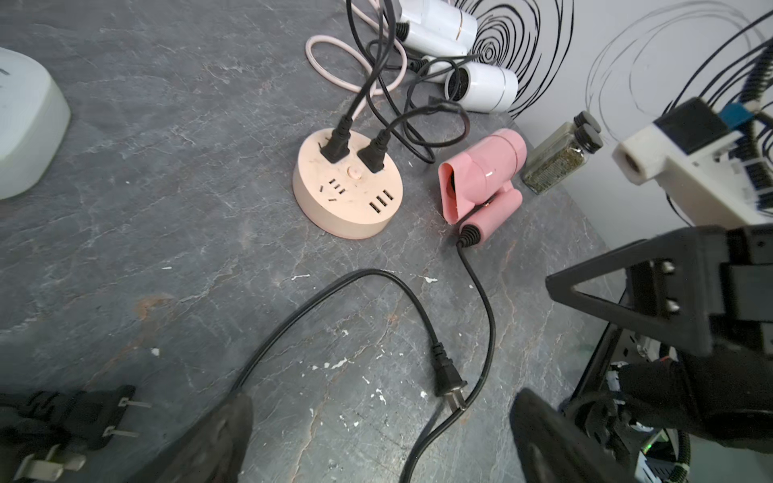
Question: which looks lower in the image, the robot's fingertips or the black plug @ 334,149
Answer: the robot's fingertips

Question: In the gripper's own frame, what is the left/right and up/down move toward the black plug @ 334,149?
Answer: left by 4.6 cm and up by 4.8 cm

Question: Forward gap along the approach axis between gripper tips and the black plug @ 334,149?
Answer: 20.1 cm

